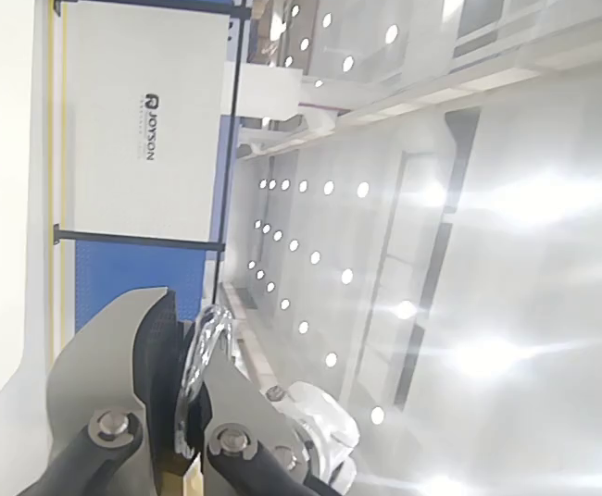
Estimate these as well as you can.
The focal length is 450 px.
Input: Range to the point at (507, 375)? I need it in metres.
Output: ~5.39 m
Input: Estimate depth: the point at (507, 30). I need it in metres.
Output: ~5.97 m
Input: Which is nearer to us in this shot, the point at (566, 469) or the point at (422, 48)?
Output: the point at (566, 469)
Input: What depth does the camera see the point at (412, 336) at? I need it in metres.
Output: ~6.78 m
